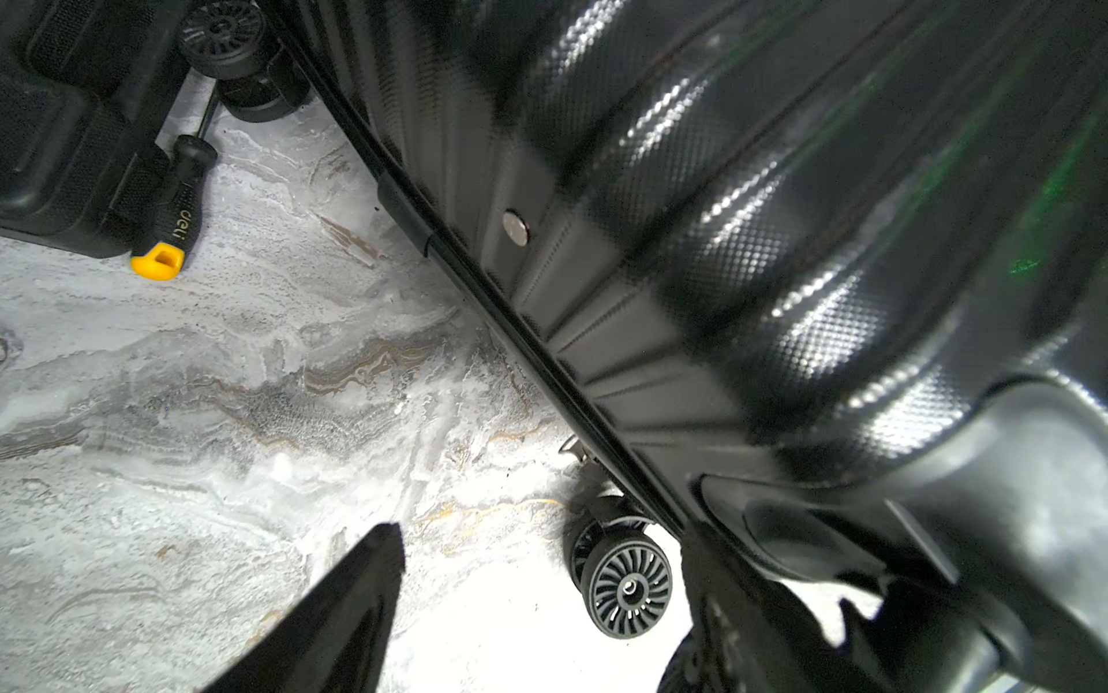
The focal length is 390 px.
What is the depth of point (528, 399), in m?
0.26
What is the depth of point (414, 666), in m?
0.22
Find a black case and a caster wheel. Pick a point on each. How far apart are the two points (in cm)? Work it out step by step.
Black case: pixel (94, 68), depth ≈ 21.9 cm
Caster wheel: pixel (625, 576), depth ≈ 22.2 cm
Difference in the image plane ≈ 40.6 cm
Depth difference = 22.2 − 21.9 = 0.3 cm
Distance = √(difference in the image plane² + depth difference²) = √(40.6² + 0.3²) = 40.6 cm
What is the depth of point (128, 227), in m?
0.22
